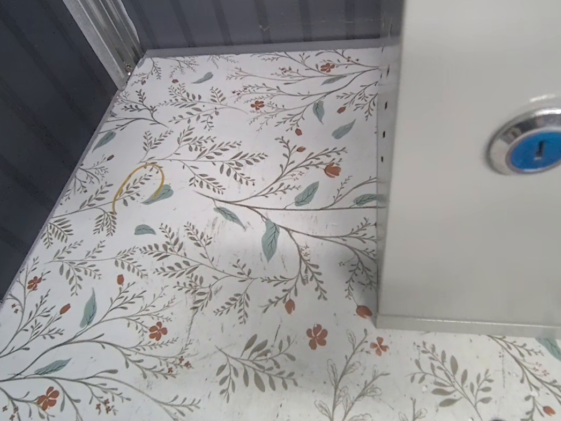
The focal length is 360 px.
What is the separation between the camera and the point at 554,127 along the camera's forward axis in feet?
0.334

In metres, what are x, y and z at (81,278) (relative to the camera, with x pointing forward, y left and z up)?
(0.333, 0.177, -0.059)

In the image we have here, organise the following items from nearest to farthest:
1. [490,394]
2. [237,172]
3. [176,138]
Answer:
[490,394], [237,172], [176,138]

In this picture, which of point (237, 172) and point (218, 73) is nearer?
point (237, 172)

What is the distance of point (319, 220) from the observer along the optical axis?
318 millimetres

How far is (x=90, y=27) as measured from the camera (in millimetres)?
508

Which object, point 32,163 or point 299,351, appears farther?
point 32,163

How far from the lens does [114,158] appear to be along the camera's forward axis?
414mm

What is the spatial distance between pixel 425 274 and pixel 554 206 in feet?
0.229

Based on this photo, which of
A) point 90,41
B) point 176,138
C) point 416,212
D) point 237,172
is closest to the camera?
point 416,212

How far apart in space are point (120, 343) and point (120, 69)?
15.94 inches

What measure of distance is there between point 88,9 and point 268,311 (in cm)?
44.8

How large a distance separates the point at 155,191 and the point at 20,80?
7.82 inches

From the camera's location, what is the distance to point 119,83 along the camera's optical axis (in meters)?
0.562

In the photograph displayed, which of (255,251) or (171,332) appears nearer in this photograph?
(171,332)

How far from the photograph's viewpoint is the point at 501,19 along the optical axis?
8.5 cm

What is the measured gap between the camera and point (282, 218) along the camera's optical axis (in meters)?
0.327

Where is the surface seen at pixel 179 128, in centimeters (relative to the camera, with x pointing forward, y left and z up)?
(42.1, 11.2, 8.4)

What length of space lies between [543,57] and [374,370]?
20.7 centimetres

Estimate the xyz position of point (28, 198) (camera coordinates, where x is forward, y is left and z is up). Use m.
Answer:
(0.426, 0.282, 0.011)

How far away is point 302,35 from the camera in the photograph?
49.8 cm

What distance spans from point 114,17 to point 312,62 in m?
0.283

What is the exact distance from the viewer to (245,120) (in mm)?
408
